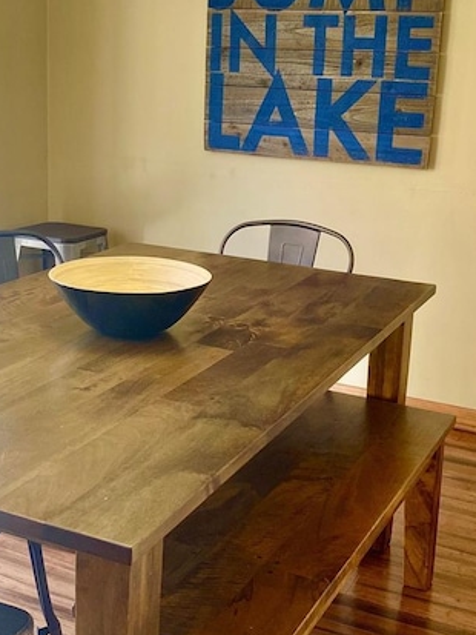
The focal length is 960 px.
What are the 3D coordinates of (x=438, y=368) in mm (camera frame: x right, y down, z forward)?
(775, 193, 3757)

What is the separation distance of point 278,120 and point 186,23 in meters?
0.58

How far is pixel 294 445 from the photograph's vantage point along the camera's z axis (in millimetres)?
2373

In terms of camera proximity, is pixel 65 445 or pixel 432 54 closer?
pixel 65 445

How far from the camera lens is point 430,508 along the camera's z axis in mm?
2543

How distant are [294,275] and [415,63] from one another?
1.20 metres

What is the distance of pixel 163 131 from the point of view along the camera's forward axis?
4023 mm

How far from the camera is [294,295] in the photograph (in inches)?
99.4

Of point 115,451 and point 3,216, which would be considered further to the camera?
point 3,216

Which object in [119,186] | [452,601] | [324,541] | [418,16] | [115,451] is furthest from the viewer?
[119,186]

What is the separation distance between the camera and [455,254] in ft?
11.9

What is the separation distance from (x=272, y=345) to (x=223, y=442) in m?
0.55

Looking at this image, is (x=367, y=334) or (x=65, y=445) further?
(x=367, y=334)

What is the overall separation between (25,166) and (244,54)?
42.7 inches

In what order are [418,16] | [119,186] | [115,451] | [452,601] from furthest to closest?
[119,186] → [418,16] → [452,601] → [115,451]

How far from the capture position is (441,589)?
2.64 meters

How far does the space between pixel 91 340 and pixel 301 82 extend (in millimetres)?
1959

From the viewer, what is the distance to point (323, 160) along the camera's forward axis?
3.73 metres

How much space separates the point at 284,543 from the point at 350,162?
2.10 metres

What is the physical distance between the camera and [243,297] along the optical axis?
2.49 meters

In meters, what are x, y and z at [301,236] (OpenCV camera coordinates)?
(0.21, -0.27, 3.17)

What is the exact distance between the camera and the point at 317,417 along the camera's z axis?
2563 millimetres

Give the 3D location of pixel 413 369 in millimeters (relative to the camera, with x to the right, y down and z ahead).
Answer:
(689, 202, 3807)
